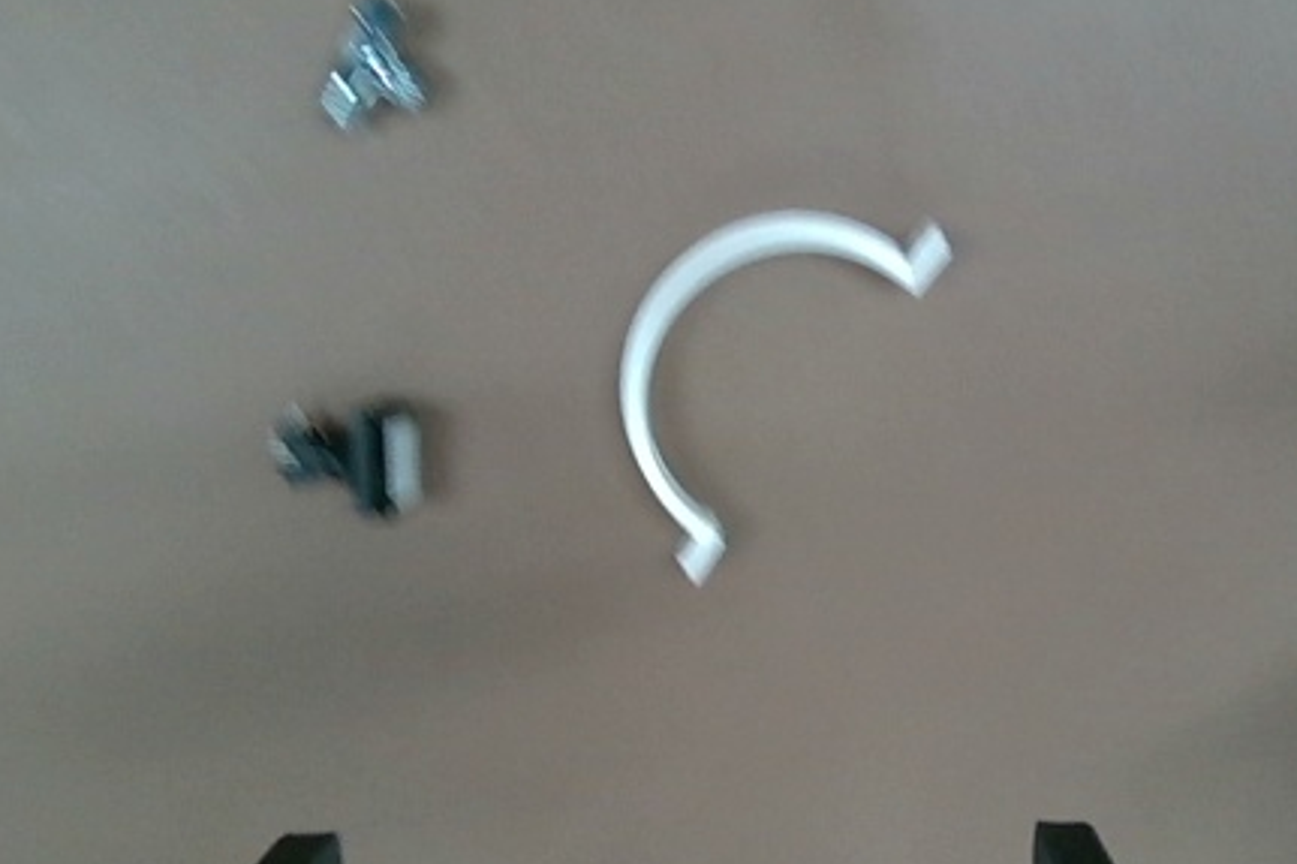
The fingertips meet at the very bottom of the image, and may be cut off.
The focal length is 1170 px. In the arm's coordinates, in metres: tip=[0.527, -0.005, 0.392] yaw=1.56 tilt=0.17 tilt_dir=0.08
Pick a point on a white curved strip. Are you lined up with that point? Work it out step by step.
White curved strip: pixel (780, 233)
Where the gripper would land: (732, 330)
Offset right in the picture ≈ 0.024 m
Offset up in the picture ≈ 0.046 m
Picture right, in the arm's axes = (cos(yaw), sin(yaw)) = (cos(1.56), sin(1.56)) = (0.011, 1.000)
Picture up, in the arm's axes = (-sin(yaw), cos(yaw)) = (-1.000, 0.011)
Move = offset right × picture right + offset up × picture up = 0.024 × (0.011, 1.000) + 0.046 × (-1.000, 0.011) = (-0.046, 0.025) m
Target = tip + move = (0.527, -0.005) + (-0.046, 0.025) = (0.481, 0.020) m
Distance to move = √((-0.046)² + 0.025²) = 0.052 m
Lined up (within 0.02 m)? 0.052 ≥ 0.02, so no
